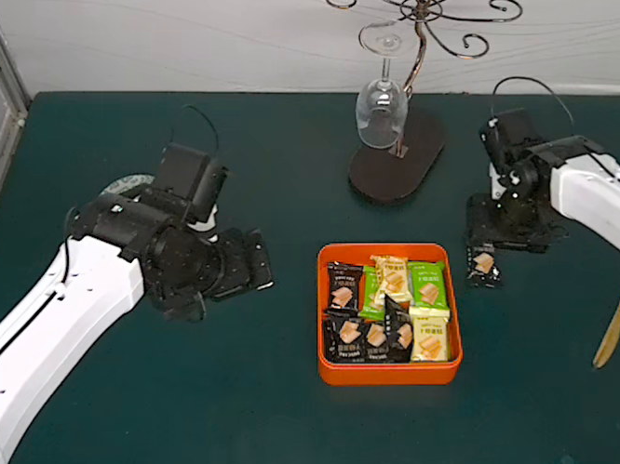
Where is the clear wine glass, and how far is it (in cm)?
(380, 115), 94.1 cm
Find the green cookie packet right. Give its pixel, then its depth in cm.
(426, 280), 96.7 cm
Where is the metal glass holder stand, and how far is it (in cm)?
(424, 146), 114.7 cm
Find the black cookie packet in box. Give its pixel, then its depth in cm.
(344, 335), 90.6 cm
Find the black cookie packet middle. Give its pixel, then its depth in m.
(397, 314), 0.921 m
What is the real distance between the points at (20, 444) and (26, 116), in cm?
88.3
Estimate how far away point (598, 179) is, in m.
0.653
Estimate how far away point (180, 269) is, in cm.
60.4
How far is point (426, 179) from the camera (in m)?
1.112
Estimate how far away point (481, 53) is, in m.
0.824
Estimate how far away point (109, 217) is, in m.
0.571
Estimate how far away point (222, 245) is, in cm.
73.2
